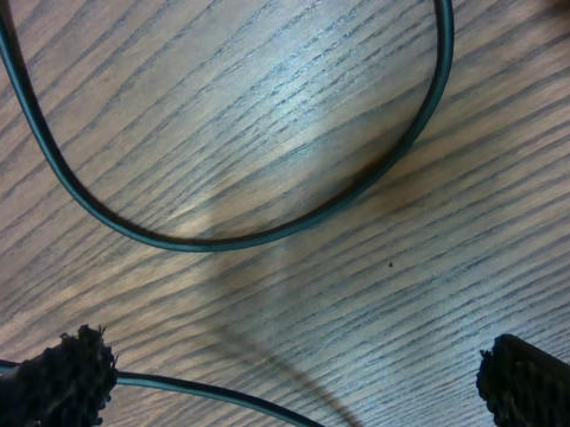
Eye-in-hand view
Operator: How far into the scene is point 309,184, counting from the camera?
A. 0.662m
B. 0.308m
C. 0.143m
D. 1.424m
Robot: C. 0.143m
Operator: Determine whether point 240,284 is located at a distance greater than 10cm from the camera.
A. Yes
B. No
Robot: A. Yes
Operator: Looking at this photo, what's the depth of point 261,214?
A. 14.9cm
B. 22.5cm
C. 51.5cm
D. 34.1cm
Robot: A. 14.9cm
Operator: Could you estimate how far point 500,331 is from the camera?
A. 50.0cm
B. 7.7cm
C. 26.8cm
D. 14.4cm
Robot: D. 14.4cm
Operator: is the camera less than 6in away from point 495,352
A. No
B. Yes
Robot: B. Yes
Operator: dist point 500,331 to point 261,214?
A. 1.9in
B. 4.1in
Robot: B. 4.1in
